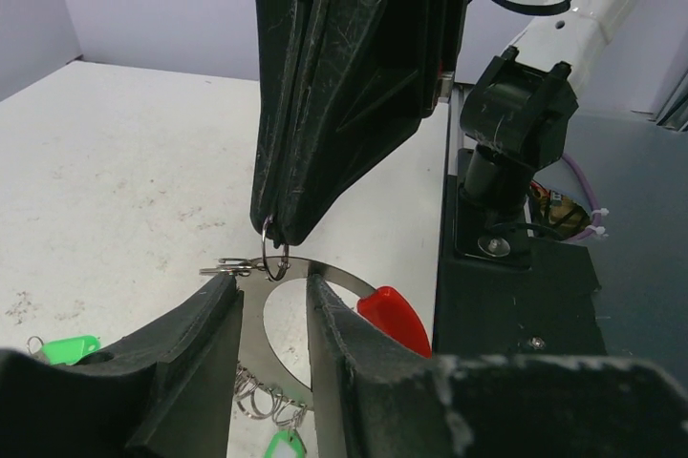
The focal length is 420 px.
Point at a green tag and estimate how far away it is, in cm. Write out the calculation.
Pixel: (65, 350)
Endpoints: (46, 356), (99, 345)
Size in pixels = √((99 − 46)² + (356 − 345)²) = 54 px
Physical size ≈ 4.2 cm
Depth = focal length × physical size / size in pixels = 420 × 4.2 / 54 = 32.7 cm
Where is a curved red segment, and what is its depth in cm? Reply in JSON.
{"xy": [383, 307], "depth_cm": 16.0}
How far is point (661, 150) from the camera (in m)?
0.540
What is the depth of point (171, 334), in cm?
8.7
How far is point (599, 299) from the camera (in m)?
0.364
